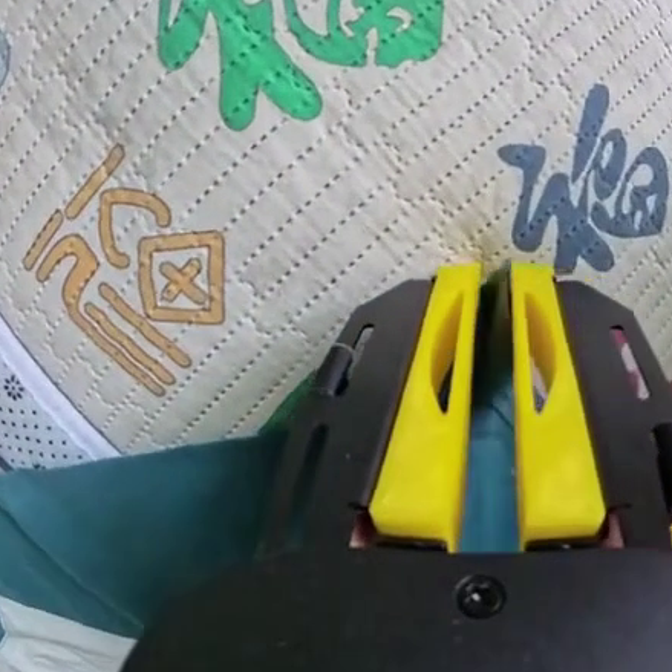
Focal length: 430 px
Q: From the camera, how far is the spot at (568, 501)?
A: Roughly 6 cm
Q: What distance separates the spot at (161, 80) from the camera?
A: Roughly 12 cm
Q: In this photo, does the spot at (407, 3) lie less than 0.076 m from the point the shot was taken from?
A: Nope
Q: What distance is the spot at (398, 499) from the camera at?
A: Roughly 7 cm
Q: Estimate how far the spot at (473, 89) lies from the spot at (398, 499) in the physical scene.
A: Roughly 13 cm
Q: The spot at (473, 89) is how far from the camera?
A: Roughly 13 cm
